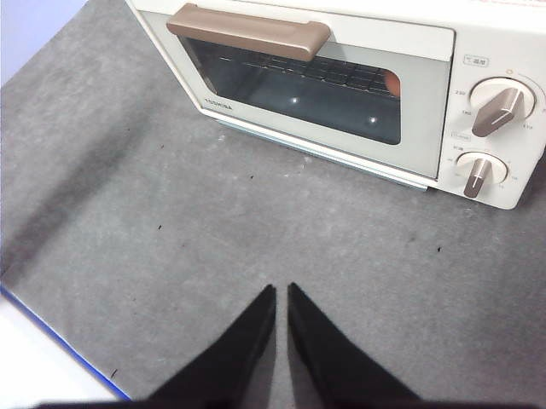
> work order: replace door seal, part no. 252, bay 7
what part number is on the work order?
252
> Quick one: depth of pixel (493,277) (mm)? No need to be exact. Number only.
330
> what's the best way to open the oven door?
grip the handle and pull gently
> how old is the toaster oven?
i can't tell its age from the photo.
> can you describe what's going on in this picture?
a light-coloured toaster oven with a brown handle and two knobs sits on a dark grey, speckled surface. the tips of a black gripper poke in from the bottom, and the surface in front of the oven is mostly empty.
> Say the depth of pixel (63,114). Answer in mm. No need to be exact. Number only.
609
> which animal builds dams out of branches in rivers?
a beaver
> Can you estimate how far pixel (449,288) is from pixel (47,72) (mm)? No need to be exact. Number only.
724
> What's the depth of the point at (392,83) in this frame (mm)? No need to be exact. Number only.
278
